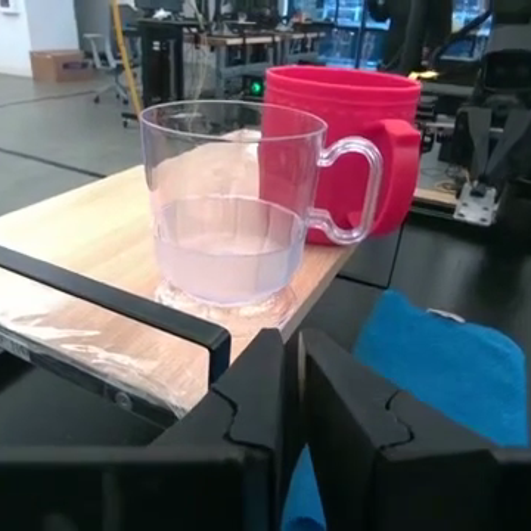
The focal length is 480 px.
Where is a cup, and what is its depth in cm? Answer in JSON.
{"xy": [238, 154], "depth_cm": 16.2}
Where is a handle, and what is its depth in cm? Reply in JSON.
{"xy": [353, 145], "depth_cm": 18.6}
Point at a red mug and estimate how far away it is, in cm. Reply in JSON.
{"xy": [363, 102], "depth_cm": 23.1}
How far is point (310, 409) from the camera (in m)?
0.091
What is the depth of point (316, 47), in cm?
539.0
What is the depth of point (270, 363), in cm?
8.5
